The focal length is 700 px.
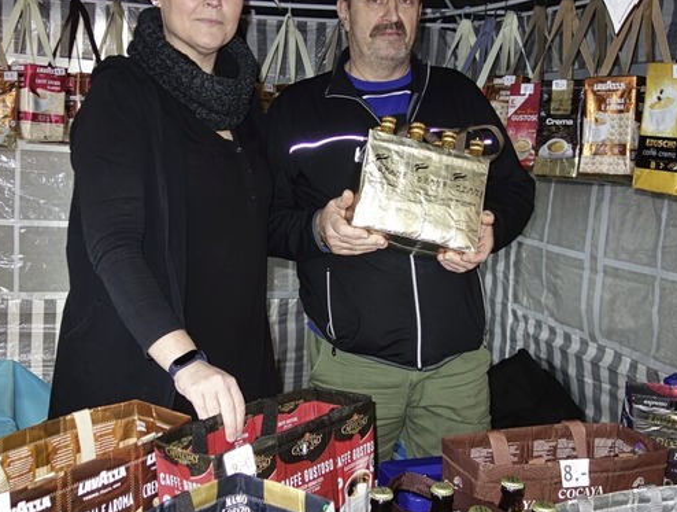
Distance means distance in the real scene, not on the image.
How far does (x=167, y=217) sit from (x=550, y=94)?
1533 millimetres

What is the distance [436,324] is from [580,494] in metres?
0.59

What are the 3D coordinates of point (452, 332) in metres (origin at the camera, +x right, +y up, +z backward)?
(0.28, -0.19, -1.73)

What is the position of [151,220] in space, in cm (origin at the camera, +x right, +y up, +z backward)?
(-33, 6, -124)

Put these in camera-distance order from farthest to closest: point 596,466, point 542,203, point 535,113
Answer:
point 542,203, point 535,113, point 596,466

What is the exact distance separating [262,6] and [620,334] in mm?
1932

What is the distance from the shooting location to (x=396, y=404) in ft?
5.86

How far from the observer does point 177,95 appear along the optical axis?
4.33ft

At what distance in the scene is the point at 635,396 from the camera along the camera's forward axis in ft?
4.47

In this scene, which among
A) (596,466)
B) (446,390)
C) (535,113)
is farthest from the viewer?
(535,113)

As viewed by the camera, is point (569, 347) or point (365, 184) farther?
point (569, 347)

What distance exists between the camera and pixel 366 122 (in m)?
1.79

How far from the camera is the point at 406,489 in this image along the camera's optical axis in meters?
1.08

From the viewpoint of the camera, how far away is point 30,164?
9.88 feet

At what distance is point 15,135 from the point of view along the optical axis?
2824mm

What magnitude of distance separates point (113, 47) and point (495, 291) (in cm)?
198

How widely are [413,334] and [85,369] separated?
77 centimetres

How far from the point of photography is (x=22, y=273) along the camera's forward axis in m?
3.06

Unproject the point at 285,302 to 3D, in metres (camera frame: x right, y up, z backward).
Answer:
(-0.25, -0.22, -3.38)

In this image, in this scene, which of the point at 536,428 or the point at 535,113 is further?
the point at 535,113

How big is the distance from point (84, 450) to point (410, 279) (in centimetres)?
87

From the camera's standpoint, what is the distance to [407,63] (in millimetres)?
1870

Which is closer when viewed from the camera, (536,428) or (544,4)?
(536,428)
